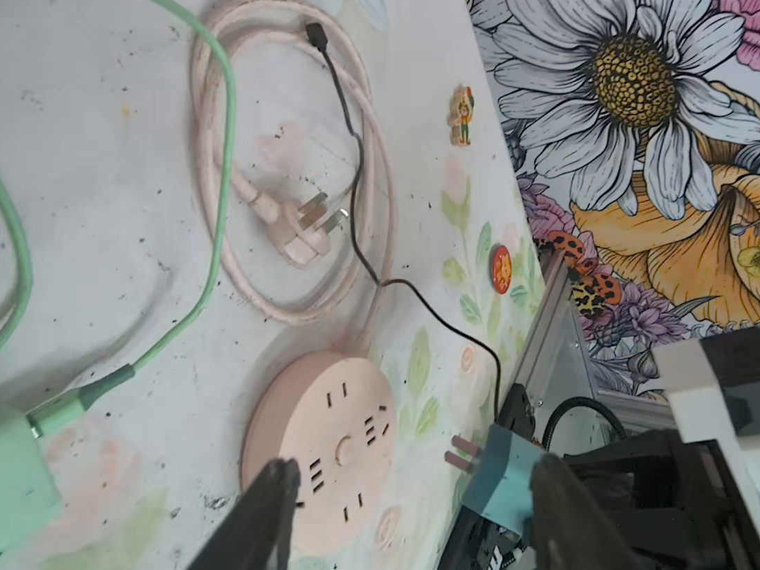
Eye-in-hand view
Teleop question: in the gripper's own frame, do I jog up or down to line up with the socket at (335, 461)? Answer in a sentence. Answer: It's down.
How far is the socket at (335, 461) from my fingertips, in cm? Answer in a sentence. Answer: I'd put it at 19.8 cm.
